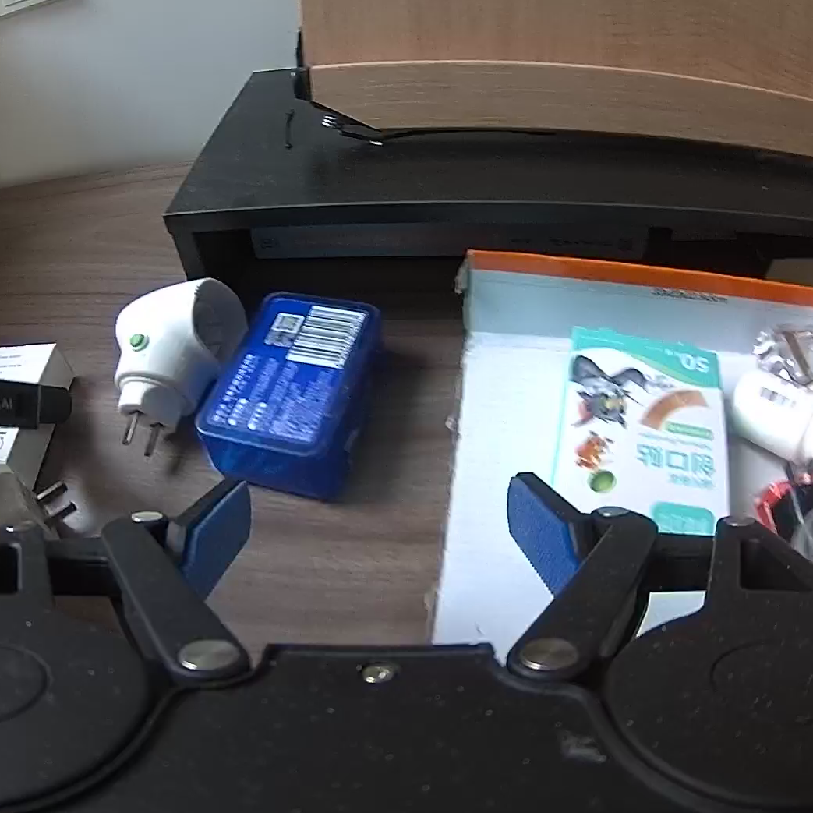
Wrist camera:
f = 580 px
1. Quick one: is the blue floss box at 281,414 under 0.04 meters wide? Reply YES or NO.
NO
2. Tell me the distance from the viewpoint to the white plug adapter at 178,333.
The depth is 0.245 meters.
